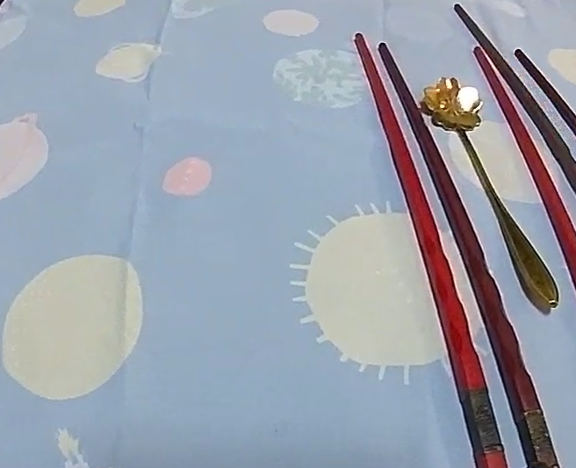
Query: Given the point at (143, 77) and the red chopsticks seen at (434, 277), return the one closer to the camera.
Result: the red chopsticks seen at (434, 277)
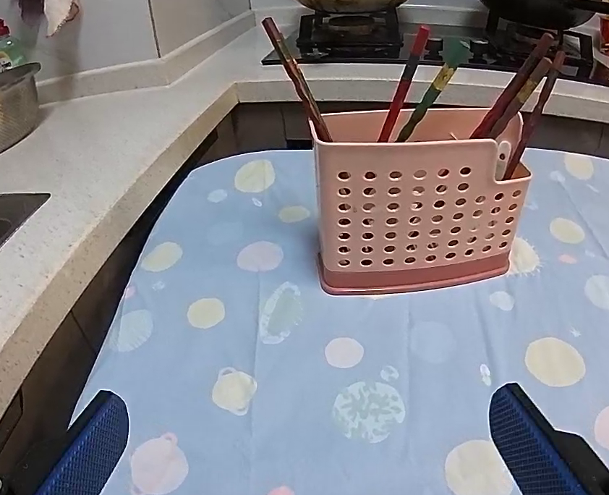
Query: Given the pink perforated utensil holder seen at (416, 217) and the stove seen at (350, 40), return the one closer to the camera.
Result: the pink perforated utensil holder
